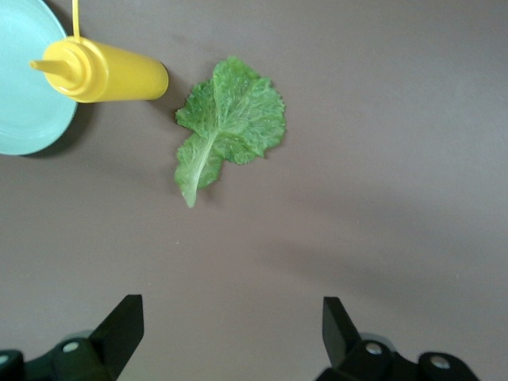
Suppose a depth sensor's output is colored so far things are bright and near things are dark. Which of the yellow squeeze bottle at (89, 71) or the green lettuce leaf at (233, 111) shows up darker? The yellow squeeze bottle.
Were the wrist camera rolled upside down about its lens axis, would the yellow squeeze bottle at (89, 71) show up to the left or right of the green lettuce leaf at (233, 111)? Right.
If the picture were gradually cropped from its left side, which of the green lettuce leaf at (233, 111) or the yellow squeeze bottle at (89, 71) would survive longer? The green lettuce leaf.
Suppose a sheet of paper hides the photo's right half. Would most of the mint-green plate at (36, 113) be hidden? No.
Sorting items by how far they are from the camera, closest first, does the yellow squeeze bottle at (89, 71) come after the green lettuce leaf at (233, 111)? No.
